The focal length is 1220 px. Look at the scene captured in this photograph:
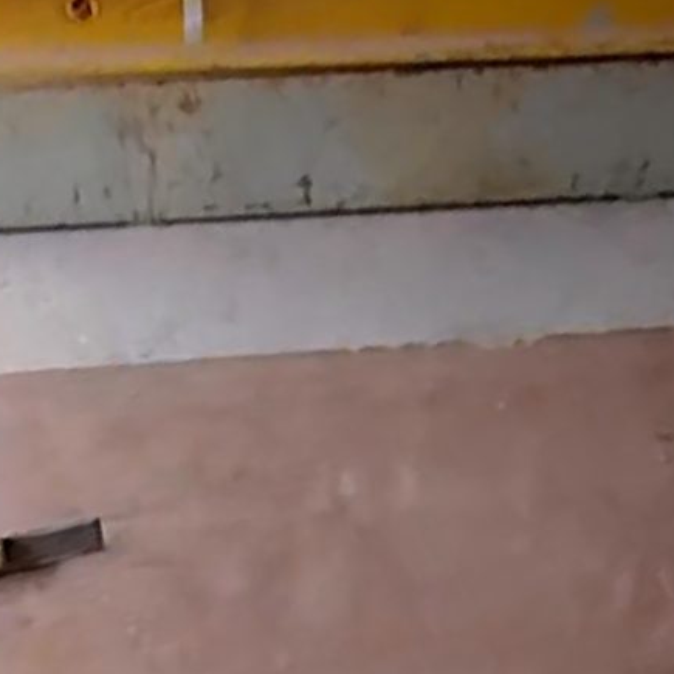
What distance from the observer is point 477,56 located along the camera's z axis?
1.964m

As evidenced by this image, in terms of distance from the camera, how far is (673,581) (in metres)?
0.884

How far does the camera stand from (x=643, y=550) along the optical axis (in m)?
0.913

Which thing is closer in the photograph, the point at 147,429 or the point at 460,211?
the point at 147,429

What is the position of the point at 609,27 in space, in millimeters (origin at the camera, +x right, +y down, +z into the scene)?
(443, -503, 2036)

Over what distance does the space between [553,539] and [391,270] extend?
4.348 ft

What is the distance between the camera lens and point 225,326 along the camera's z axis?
85.69 inches

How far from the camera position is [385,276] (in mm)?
2214

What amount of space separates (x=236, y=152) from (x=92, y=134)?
0.236 meters

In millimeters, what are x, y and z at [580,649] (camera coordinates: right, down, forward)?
(169, 218, 847)

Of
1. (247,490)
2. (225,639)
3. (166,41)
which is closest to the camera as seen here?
(225,639)

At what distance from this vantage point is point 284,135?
2035 mm

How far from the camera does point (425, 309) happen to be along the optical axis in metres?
2.239

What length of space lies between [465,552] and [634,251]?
1.414 meters

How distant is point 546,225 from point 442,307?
0.771 feet

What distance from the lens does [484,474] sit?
94.4 cm

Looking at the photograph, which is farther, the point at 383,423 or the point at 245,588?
the point at 383,423

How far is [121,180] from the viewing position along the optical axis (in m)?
2.055

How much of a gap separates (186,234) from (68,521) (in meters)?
1.293

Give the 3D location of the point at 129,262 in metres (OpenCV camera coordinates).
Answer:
(-0.355, -0.127, 2.087)

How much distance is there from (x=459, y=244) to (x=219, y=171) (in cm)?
45.3

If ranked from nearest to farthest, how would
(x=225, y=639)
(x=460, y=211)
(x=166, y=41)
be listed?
(x=225, y=639) < (x=166, y=41) < (x=460, y=211)

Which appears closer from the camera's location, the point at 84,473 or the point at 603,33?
the point at 84,473
